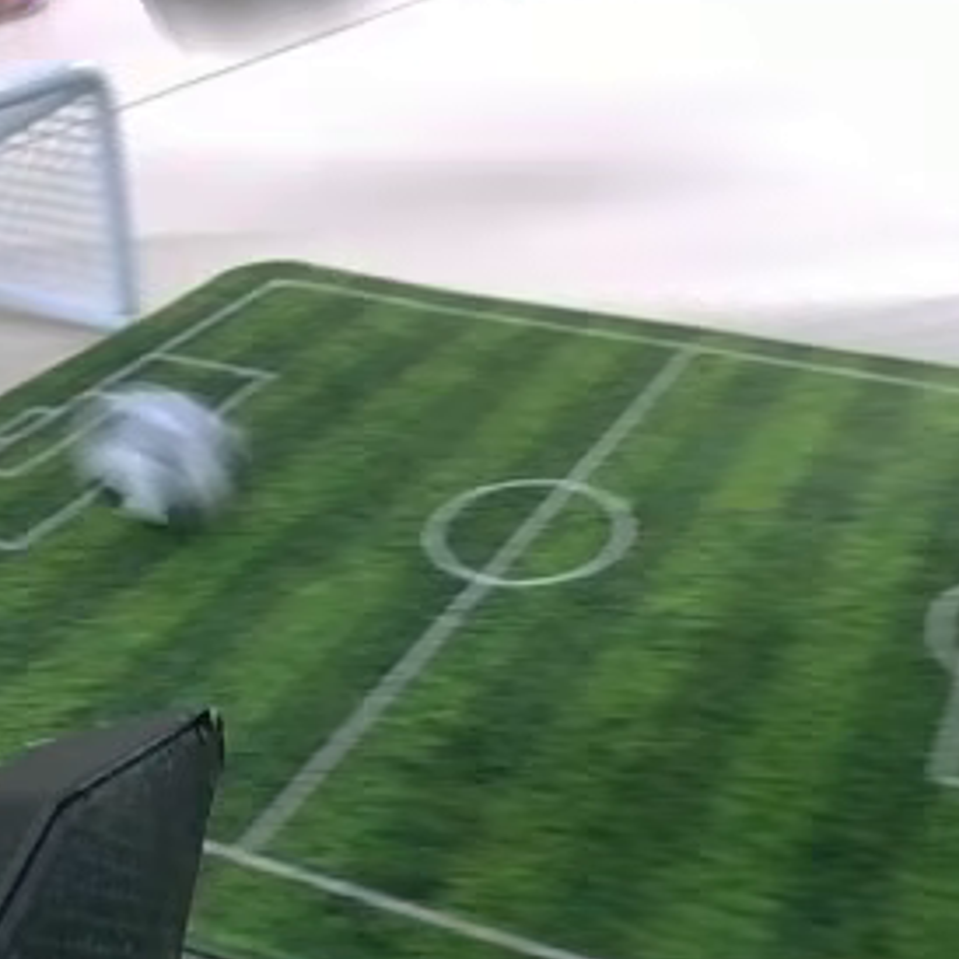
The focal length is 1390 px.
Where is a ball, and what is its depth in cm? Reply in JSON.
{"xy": [155, 449], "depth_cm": 23.6}
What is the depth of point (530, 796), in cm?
18.1
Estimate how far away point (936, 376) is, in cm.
29.2
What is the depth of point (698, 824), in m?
0.18
